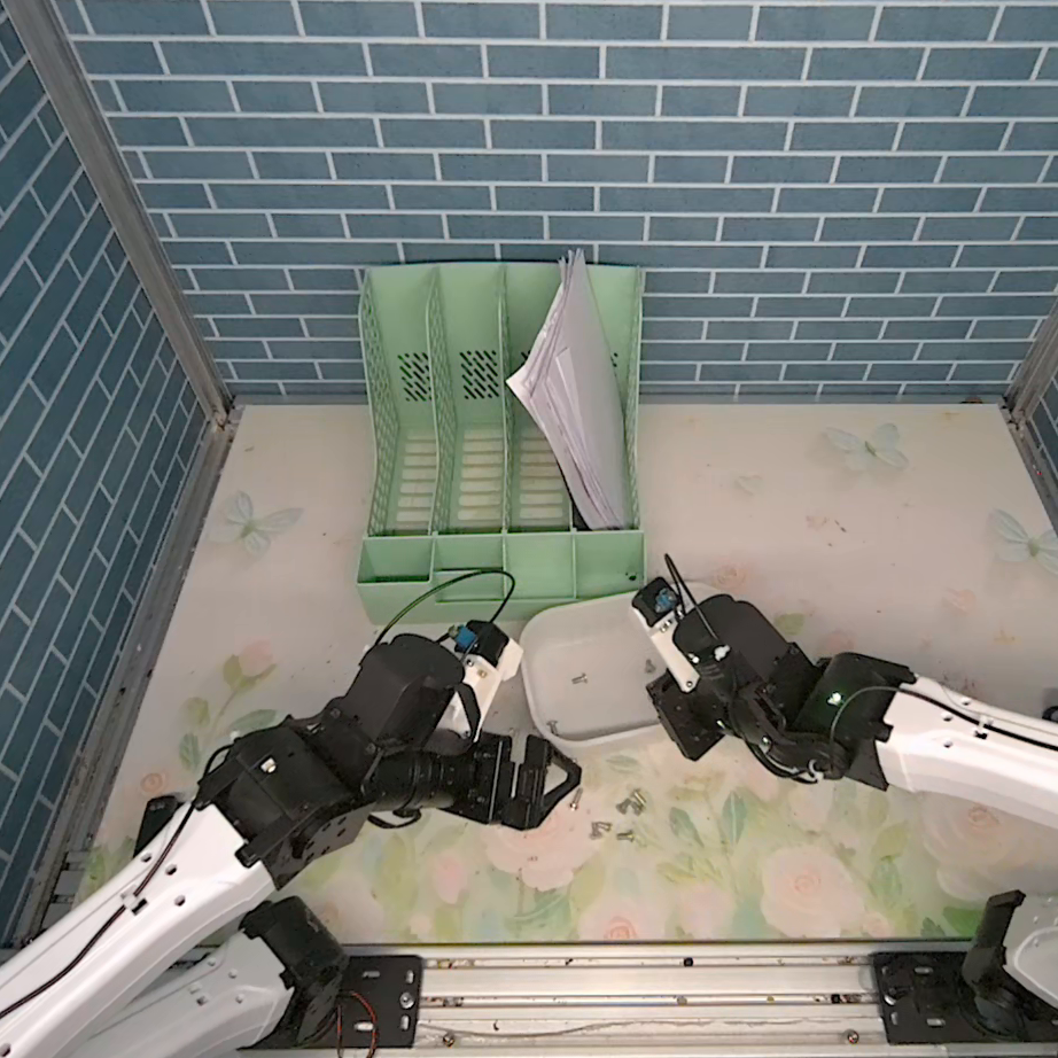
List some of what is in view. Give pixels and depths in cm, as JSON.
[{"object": "aluminium base rail", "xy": [559, 1004], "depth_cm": 76.4}]
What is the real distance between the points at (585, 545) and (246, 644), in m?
0.41
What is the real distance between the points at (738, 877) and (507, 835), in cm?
23.0
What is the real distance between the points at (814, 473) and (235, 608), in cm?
76.5
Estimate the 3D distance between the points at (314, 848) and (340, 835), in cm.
2.1
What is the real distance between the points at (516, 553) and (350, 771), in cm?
45.1
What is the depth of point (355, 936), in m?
0.79
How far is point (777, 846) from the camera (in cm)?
84.2
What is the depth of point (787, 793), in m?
0.88
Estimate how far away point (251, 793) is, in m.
0.52
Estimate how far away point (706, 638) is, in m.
0.61
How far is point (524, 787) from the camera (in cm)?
63.4
